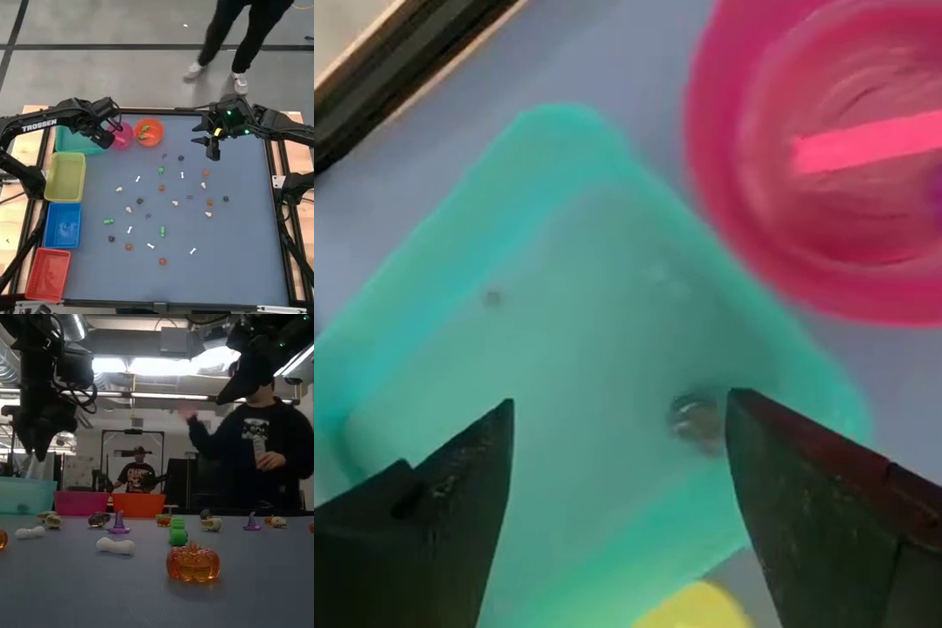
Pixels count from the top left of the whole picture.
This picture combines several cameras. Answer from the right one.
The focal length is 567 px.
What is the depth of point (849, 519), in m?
0.067
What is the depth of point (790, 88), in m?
0.190
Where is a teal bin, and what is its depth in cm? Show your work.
Pixel: (513, 365)
Endpoints: (373, 276), (673, 592)
Size in pixels = √((673 - 373)² + (592 - 276)²) = 436 px
Real size ≈ 16.5 cm
Distance from the camera = focal length × real size / size in pixels = 567 × 16.5 / 436 = 21.5 cm
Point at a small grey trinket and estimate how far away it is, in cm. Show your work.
Pixel: (693, 419)
Endpoints: (696, 391), (696, 447)
Size in pixels = 447 - 391 = 56 px
Real size ≈ 2.1 cm
Distance from the camera = focal length × real size / size in pixels = 567 × 2.1 / 56 = 21.3 cm
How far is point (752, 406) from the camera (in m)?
0.095
